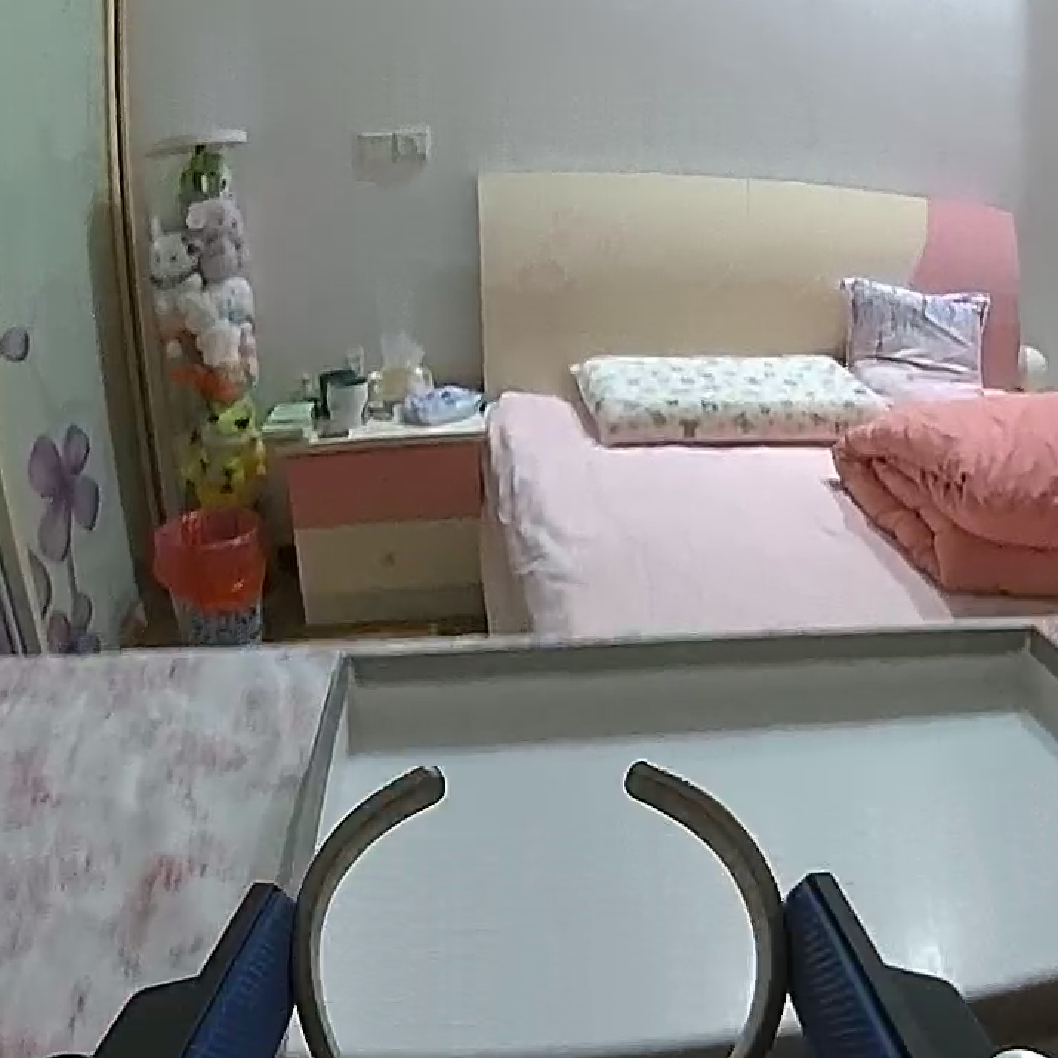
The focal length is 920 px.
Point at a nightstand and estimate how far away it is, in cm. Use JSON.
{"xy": [385, 499], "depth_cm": 199.0}
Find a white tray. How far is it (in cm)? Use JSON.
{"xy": [542, 953], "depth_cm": 27.2}
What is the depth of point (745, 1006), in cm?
25.0
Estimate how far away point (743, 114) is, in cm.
196.1
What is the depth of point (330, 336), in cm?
212.3
